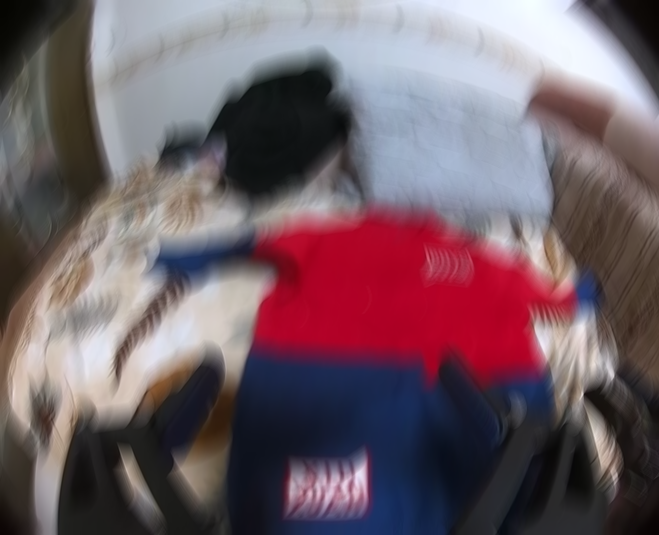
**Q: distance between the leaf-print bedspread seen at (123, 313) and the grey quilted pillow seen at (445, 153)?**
666 mm.

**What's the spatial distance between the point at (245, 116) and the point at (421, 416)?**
728 mm.

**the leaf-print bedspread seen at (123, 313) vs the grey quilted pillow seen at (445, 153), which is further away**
The grey quilted pillow.

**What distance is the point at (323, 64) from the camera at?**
537 mm.

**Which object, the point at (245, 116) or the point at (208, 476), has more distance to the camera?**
The point at (245, 116).

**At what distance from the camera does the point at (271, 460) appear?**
192 mm.

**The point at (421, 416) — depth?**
227 mm.

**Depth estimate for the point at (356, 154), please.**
475 mm.

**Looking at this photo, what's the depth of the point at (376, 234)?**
439 mm.

